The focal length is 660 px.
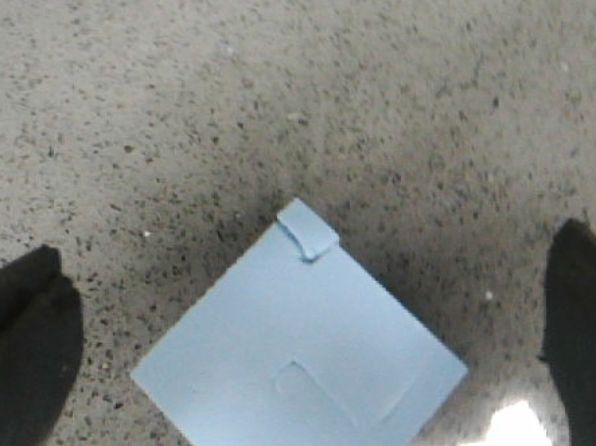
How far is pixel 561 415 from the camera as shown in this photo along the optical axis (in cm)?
21.7

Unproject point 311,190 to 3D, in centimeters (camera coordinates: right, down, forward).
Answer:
(0.5, -1.2, 23.5)

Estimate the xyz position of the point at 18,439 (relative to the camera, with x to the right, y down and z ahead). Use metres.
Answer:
(-0.033, 0.026, 0.084)

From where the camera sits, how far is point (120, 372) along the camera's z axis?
23.0 cm

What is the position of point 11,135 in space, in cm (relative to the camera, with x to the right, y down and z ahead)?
(-10.5, -3.3, 24.7)

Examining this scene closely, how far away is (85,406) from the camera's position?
9.03 inches

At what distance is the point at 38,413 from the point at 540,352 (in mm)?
174

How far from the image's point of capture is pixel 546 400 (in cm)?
21.8

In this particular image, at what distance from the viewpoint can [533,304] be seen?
222 mm

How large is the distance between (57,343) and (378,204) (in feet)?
0.506

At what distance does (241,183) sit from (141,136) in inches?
1.62

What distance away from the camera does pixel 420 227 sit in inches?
9.03

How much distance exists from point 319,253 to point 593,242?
0.087 m

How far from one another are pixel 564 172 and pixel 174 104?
143 millimetres

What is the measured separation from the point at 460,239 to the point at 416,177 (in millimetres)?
26

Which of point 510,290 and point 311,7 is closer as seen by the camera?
point 510,290

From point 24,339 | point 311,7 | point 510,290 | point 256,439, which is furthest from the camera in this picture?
point 311,7

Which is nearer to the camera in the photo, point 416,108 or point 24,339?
point 24,339

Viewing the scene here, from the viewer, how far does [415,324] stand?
167mm

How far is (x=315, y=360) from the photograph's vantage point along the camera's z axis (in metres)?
0.167

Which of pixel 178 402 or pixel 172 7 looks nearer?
pixel 178 402

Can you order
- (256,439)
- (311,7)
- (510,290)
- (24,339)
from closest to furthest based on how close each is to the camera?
(24,339) → (256,439) → (510,290) → (311,7)

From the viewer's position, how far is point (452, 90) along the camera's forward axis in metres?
0.236
